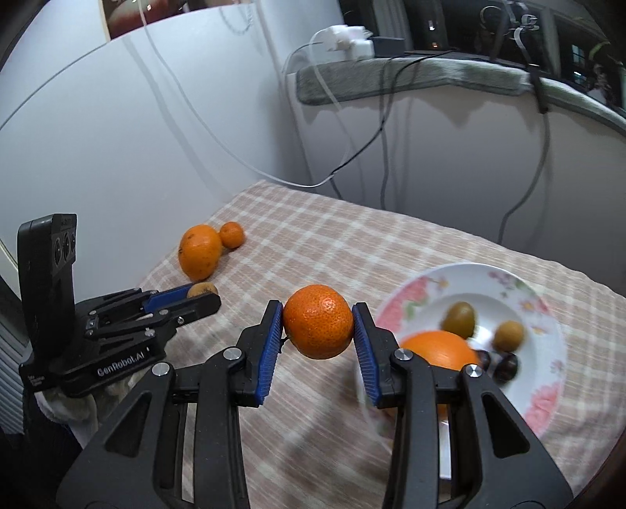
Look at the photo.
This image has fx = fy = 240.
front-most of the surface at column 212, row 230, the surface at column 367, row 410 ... surface at column 367, row 410
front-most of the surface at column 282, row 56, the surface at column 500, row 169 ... surface at column 500, row 169
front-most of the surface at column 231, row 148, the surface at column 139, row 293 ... surface at column 139, row 293
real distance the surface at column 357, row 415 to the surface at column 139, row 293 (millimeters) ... 211
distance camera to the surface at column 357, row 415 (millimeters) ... 153
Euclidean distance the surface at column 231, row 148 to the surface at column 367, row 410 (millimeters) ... 462
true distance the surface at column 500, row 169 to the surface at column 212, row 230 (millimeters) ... 453
